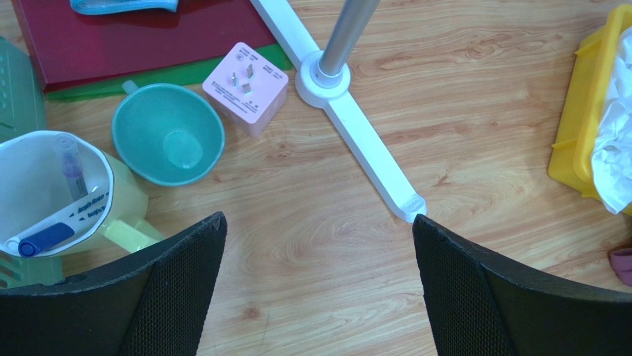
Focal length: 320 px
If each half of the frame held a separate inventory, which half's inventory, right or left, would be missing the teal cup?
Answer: right
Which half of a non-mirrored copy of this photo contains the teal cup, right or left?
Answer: left
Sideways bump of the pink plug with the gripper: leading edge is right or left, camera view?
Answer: left
